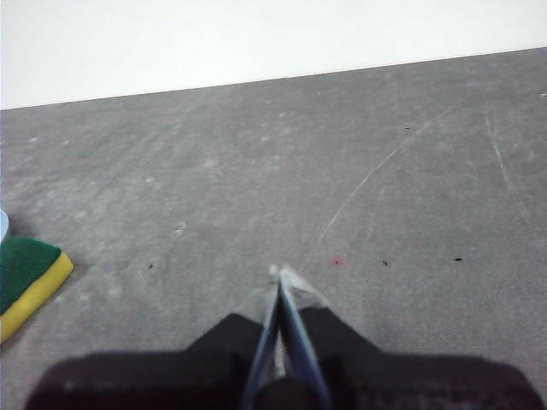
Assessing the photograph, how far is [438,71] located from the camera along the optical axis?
2.131ft

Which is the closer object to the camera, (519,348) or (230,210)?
(519,348)

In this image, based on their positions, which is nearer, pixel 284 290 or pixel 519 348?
pixel 284 290

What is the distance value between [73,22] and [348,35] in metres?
0.517

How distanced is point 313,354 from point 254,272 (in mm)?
232

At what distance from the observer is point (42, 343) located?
0.278 m

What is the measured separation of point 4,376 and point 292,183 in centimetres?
28.9

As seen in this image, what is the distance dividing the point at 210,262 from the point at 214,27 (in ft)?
1.776

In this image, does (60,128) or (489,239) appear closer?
(489,239)

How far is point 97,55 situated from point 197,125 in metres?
0.328

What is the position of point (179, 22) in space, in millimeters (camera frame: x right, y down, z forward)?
(-186, -334, 713)

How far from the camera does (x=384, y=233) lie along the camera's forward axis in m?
0.325

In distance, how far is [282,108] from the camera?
1.997 ft

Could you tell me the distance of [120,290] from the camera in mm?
313

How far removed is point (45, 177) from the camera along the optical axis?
514mm

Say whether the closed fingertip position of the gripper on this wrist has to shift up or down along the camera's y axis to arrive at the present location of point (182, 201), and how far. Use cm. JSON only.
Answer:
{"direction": "up", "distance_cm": 2.9}

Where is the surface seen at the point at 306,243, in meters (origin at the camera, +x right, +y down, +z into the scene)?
(0.022, 0.034, 0.328)

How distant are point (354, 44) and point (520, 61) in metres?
0.274

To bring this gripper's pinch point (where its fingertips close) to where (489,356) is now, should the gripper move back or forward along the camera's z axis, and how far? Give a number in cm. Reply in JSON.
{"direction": "forward", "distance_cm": 9.0}

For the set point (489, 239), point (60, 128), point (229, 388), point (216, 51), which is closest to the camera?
point (229, 388)

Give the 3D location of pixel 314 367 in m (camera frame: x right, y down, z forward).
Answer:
(0.007, 0.033, 0.077)

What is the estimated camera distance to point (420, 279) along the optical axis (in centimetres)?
27.8

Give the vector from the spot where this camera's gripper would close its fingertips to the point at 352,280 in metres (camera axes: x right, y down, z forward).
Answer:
(0.054, 0.031, 0.152)

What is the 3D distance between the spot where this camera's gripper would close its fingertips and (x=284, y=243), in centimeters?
20.0

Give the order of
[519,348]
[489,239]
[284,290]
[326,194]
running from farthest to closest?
[326,194], [489,239], [519,348], [284,290]

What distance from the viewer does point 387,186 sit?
0.383 metres

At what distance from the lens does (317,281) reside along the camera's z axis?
0.290 meters
